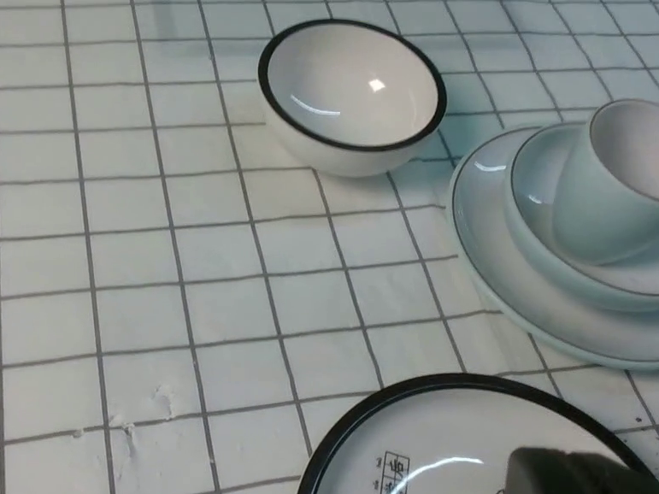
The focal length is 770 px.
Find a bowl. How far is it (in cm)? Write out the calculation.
Location: (353, 90)
Opposite edges: (262, 97), (445, 97)
Size in the image = 445 - 262 = 183 px
True size ≈ 11.1 cm
Depth = focal length · true size / size in the image = 770 · 11.1 / 183 = 46.7 cm
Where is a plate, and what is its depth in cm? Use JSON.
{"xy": [650, 340], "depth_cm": 43.3}
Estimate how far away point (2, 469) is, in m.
0.353
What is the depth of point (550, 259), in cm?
40.8
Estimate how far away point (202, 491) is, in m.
0.360
